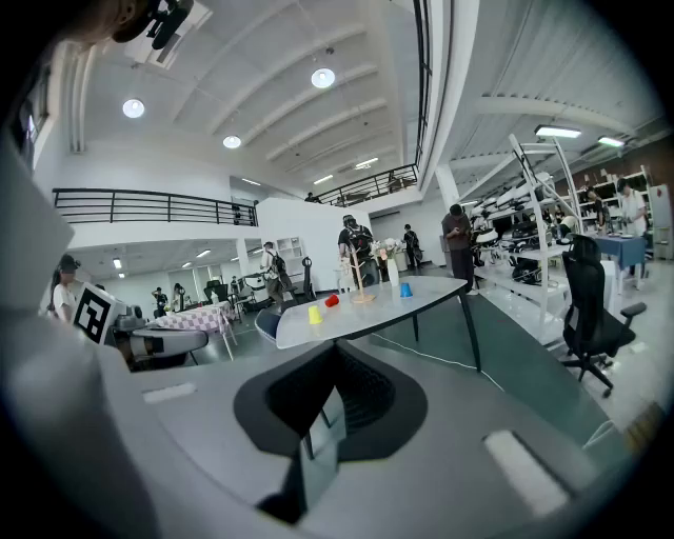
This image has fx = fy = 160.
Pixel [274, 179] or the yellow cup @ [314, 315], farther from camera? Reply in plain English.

Of the pair pixel [274, 179] and the yellow cup @ [314, 315], the one farther out is pixel [274, 179].

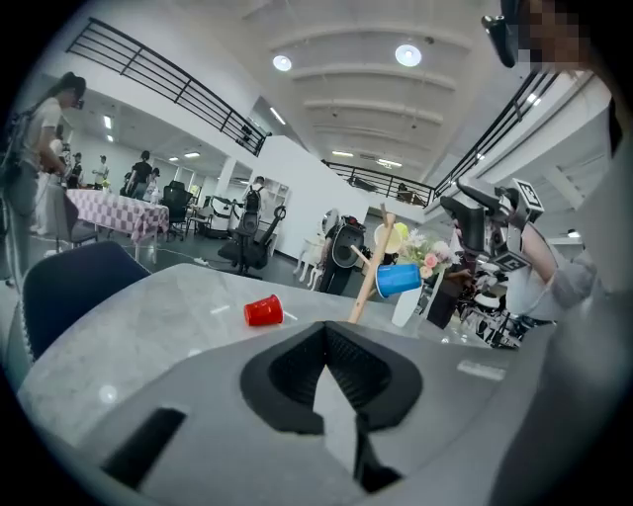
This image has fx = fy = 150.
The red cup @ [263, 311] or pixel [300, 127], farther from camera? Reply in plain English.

Of the pair the red cup @ [263, 311] and pixel [300, 127], the one farther out is pixel [300, 127].

